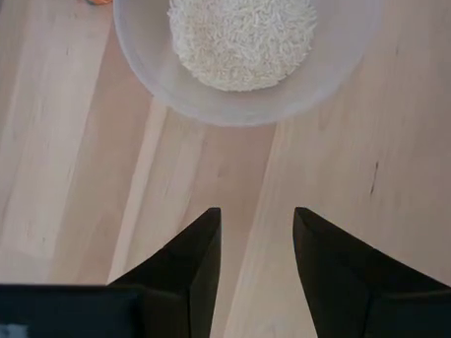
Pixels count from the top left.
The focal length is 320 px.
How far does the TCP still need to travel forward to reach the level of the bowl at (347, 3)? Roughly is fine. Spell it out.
Five inches
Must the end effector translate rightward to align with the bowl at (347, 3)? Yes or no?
Yes
